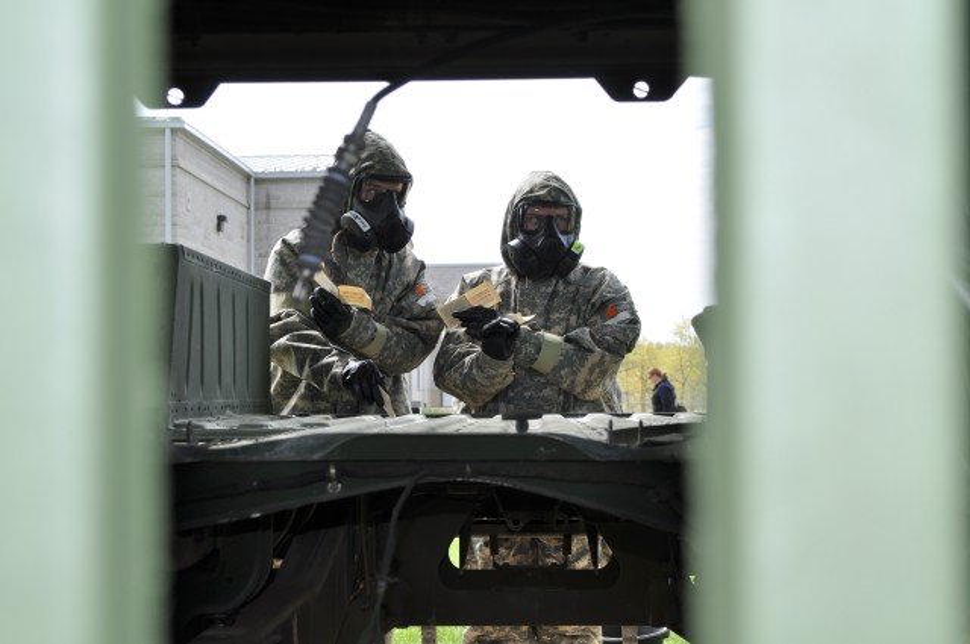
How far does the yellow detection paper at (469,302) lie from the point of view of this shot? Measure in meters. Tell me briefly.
4.7 meters or so.

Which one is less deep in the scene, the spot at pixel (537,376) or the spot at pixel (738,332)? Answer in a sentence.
The spot at pixel (738,332) is nearer.

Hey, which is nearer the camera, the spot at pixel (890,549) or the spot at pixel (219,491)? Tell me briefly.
Looks like the spot at pixel (890,549).

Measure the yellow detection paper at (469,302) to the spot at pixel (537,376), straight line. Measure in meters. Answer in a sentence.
I get 0.7 meters.

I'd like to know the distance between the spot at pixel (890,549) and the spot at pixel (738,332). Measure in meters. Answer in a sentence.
The distance is about 0.4 meters.

